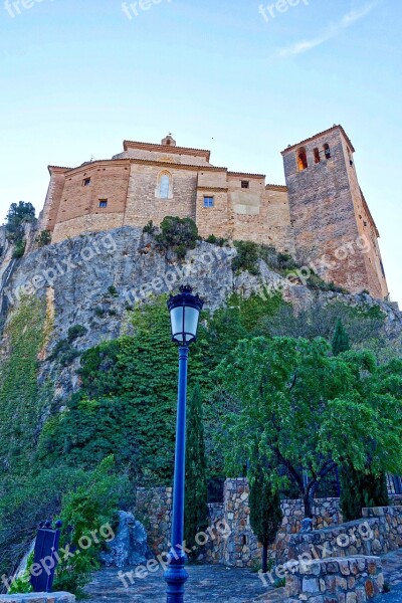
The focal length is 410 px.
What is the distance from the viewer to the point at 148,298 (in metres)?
23.7

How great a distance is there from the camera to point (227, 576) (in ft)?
32.2

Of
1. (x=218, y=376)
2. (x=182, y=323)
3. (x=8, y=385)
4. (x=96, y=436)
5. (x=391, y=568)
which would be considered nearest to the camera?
(x=182, y=323)

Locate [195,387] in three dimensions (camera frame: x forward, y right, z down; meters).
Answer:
(14.62, -0.20, 3.06)

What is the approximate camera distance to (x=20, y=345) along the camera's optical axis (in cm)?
2353

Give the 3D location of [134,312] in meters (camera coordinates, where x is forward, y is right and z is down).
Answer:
(22.62, -3.69, 0.58)

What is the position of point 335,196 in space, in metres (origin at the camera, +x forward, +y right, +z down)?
(30.45, 9.97, -7.80)

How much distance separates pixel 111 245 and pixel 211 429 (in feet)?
50.6

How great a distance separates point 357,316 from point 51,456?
55.2ft

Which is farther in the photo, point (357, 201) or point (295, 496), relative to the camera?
point (357, 201)

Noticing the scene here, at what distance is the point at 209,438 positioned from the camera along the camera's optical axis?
15477 millimetres

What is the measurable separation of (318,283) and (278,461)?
18.8 meters

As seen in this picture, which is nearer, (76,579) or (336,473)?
(76,579)

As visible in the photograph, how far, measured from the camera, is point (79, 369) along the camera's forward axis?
19109 mm

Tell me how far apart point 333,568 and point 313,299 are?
19.9 meters

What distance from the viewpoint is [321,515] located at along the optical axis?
10.9 metres

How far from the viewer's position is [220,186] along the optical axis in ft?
102

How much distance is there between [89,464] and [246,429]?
940 cm

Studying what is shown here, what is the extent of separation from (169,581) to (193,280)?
843 inches

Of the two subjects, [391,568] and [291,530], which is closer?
[391,568]

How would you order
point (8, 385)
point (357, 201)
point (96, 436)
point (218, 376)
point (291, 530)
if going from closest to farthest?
point (218, 376) → point (291, 530) → point (96, 436) → point (8, 385) → point (357, 201)

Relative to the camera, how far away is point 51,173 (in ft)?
107

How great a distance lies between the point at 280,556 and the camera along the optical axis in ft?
33.0
